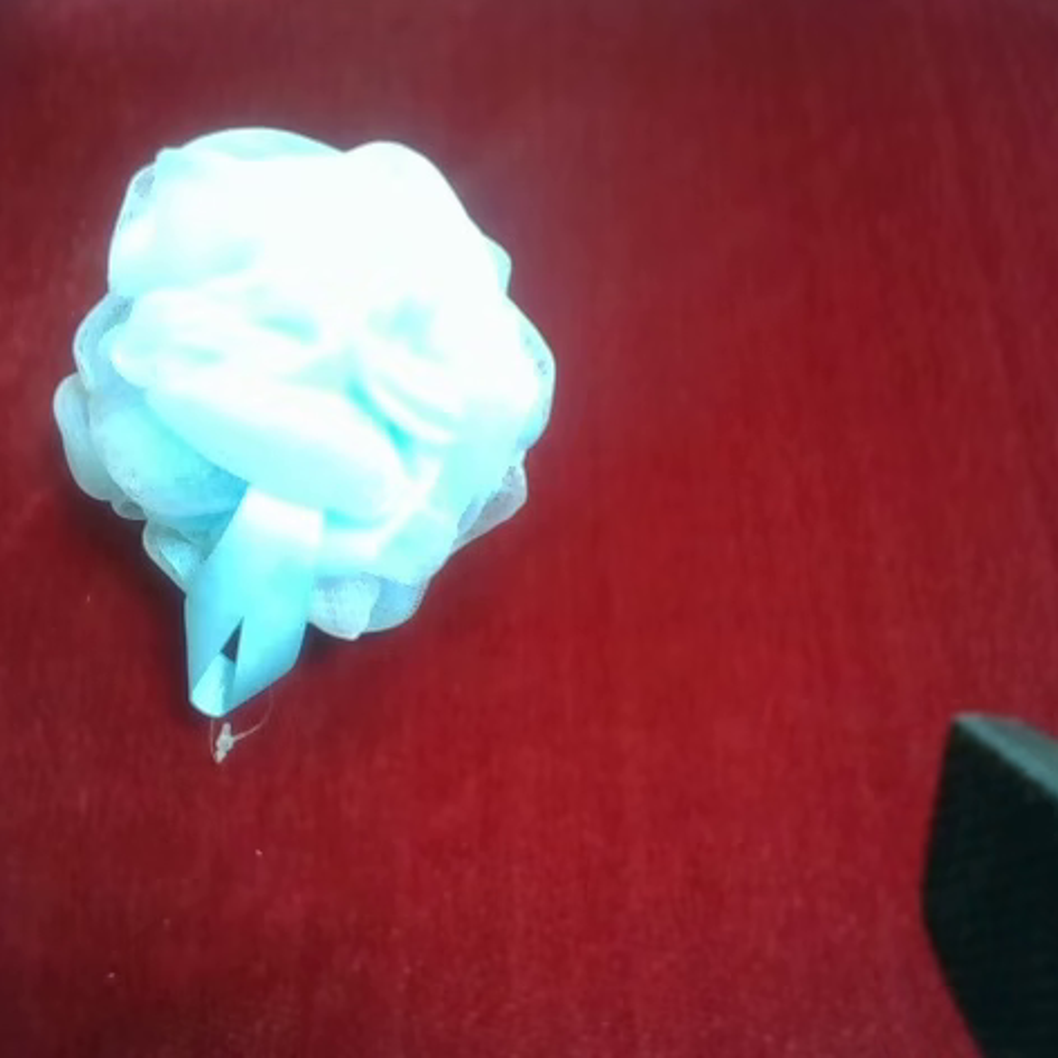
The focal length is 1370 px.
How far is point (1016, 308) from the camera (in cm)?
47.1
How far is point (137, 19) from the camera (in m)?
0.57
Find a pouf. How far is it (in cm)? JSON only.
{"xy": [310, 375], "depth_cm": 33.7}
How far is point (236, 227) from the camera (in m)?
0.35
